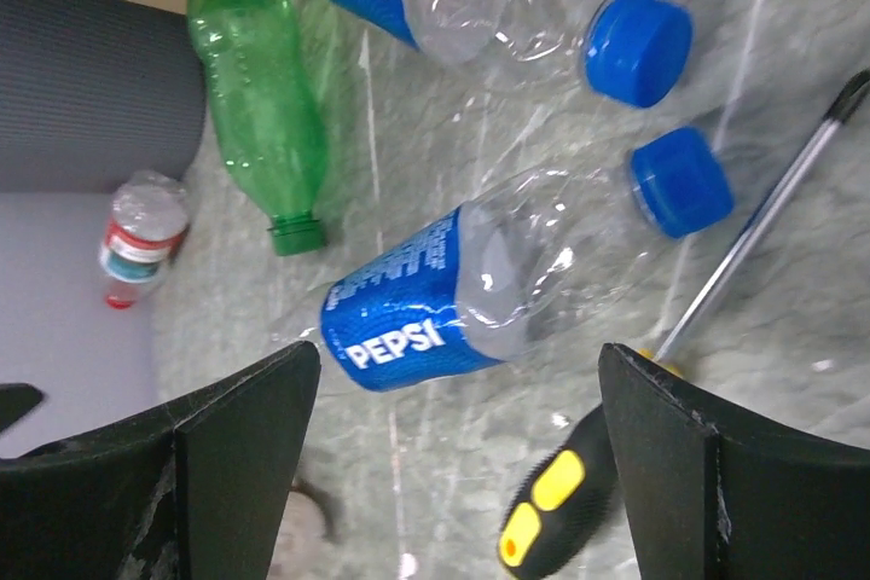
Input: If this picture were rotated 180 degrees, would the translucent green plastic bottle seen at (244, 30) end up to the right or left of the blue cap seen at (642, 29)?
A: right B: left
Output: A
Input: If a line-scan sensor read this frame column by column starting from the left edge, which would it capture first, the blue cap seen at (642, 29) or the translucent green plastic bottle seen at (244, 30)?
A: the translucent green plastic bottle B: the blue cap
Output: A
